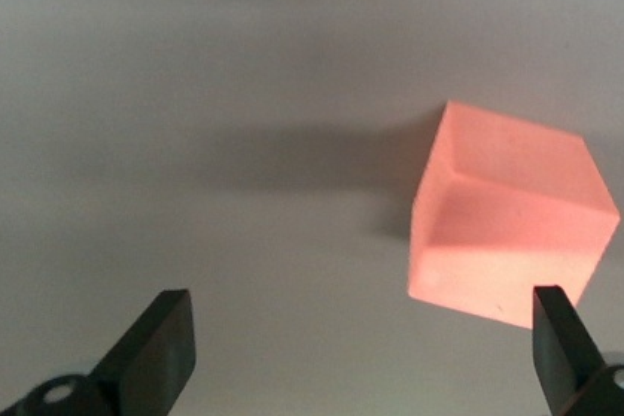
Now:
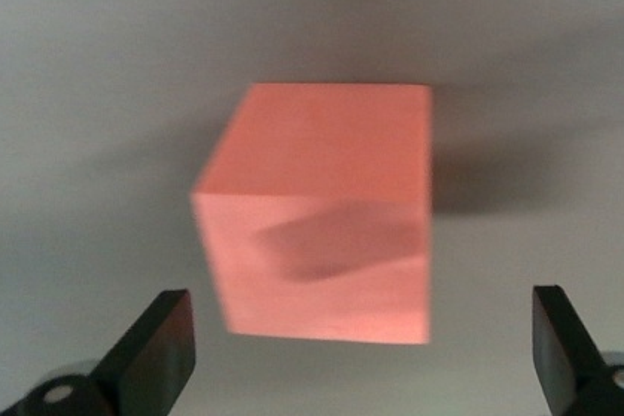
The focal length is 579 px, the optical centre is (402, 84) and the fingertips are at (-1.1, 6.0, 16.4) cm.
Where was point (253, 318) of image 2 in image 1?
[435, 286]
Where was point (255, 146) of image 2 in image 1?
[473, 148]
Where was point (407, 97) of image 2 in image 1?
[572, 143]
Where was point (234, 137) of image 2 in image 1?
[452, 137]
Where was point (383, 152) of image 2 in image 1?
[572, 178]
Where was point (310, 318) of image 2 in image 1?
[486, 294]
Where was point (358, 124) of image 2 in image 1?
[545, 153]
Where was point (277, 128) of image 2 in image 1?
[484, 140]
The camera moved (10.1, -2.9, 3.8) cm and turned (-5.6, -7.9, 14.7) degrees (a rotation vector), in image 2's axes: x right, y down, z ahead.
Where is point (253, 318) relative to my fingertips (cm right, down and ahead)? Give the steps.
Same point in image 1: (435, 286)
Lens distortion: small
Corrected for the turn = (435, 286) rotated by (5.6, 7.9, -14.7) degrees = (557, 204)
Parallax in x = 557 - 253 = 304 px
Pixels from centre = 557 - 402 = 155 px
Depth = (focal length * move right - pixels from centre * move ahead) / parallax = (579 * 10.1 - 155 * 3.8) / 304 = (5847.9 - 589) / 304 = 5258.9 / 304 = 17.3 cm
Right of the camera = (x - centre x) * depth / focal length = (253 - 402) * 17.3 / 579 = -4.5 cm
Down from the camera = (y - centre y) * depth / focal length = (318 - 84) * 17.3 / 579 = 7.0 cm
Offset = (right, down, depth) - fingertips = (-4.5, 7.0, 17.3) - (-1.1, 6.0, 16.4) = (-3.4, 1.0, 0.9) cm
Would closing now pinch that exact spot? maybe
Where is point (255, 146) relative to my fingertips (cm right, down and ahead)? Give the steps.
Same point in image 1: (473, 148)
Lens distortion: small
Corrected for the turn = (473, 148) rotated by (5.6, 7.9, -14.7) degrees = (562, 62)
Parallax in x = 562 - 255 = 307 px
Pixels from centre = 562 - 402 = 160 px
Depth = (focal length * move right - pixels from centre * move ahead) / parallax = (579 * 10.1 - 160 * 3.8) / 307 = (5847.9 - 608) / 307 = 5239.9 / 307 = 17.1 cm
Right of the camera = (x - centre x) * depth / focal length = (255 - 402) * 17.1 / 579 = -4.3 cm
Down from the camera = (y - centre y) * depth / focal length = (146 - 84) * 17.1 / 579 = 1.8 cm
Offset = (right, down, depth) - fingertips = (-4.3, 1.8, 17.1) - (-1.1, 6.0, 16.4) = (-3.2, -4.2, 0.7) cm
Would closing now pinch that exact spot? no
